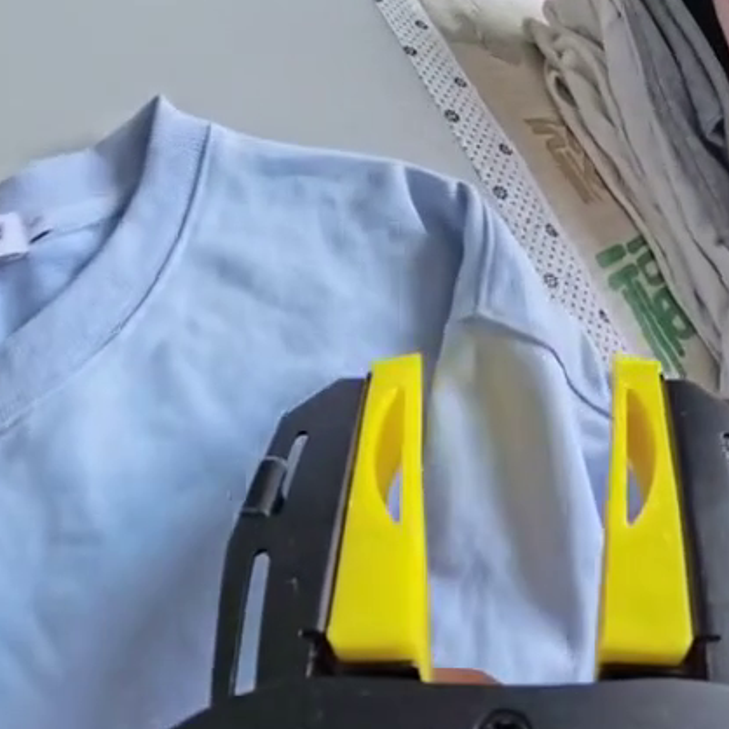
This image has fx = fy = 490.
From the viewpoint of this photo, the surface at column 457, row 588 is 6.5 inches away.
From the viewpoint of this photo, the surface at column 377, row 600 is 2.8 inches away.
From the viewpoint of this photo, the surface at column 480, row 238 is 8.2 inches away.
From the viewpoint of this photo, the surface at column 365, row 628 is 2.6 inches away.
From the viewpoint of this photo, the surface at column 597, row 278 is 10.7 inches away.
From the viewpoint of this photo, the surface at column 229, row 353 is 6.8 inches away.
